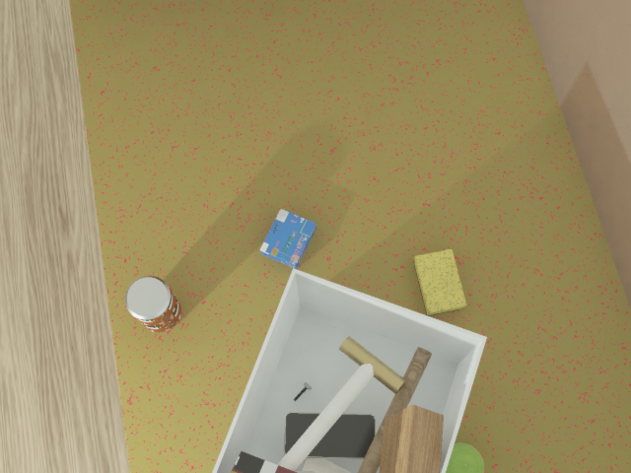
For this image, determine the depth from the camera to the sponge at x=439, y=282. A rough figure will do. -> About 1.4 metres
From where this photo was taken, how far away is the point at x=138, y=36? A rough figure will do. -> About 1.6 metres
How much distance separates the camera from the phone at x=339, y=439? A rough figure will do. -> About 1.2 metres
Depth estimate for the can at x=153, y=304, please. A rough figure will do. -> About 1.3 metres
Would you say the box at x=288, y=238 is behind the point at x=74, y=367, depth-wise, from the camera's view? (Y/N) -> N
